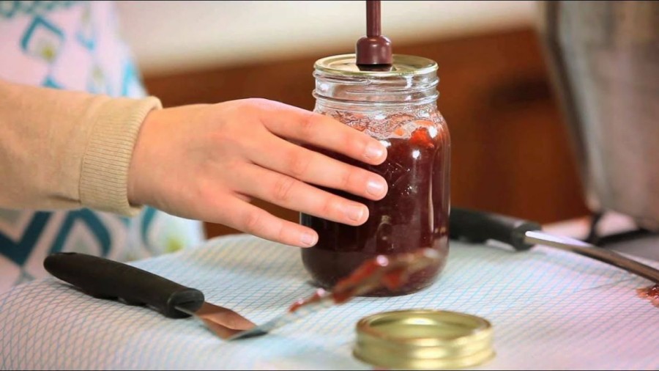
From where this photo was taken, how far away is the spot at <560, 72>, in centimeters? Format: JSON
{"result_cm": 98.2}

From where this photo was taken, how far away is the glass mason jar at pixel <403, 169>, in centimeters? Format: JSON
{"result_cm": 71.7}

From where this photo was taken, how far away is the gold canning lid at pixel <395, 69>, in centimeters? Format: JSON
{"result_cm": 72.4}

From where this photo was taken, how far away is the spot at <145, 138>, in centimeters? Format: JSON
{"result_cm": 77.3}

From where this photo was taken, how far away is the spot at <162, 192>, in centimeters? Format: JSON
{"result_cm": 76.1}

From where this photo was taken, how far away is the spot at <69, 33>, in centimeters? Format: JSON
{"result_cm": 99.2}

